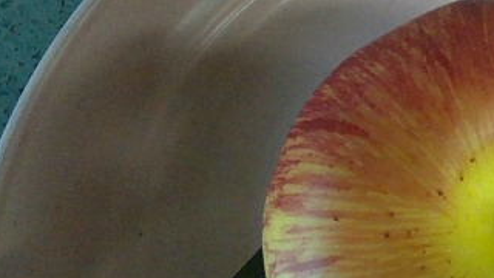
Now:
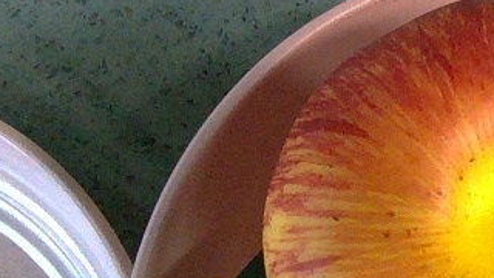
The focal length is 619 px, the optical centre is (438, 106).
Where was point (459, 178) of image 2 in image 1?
moved
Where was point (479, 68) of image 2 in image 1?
moved
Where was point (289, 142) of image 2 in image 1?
on the gripper
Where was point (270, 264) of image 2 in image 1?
on the gripper
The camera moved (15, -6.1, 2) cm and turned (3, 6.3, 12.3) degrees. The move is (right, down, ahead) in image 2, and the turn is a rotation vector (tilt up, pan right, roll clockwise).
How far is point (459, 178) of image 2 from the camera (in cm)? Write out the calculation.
Match in image 1: it moved, so can't triangulate
Depth by eye ≈ 7.2 cm
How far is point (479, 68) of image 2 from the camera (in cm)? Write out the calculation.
Match in image 1: it moved, so can't triangulate
Depth by eye ≈ 7.5 cm
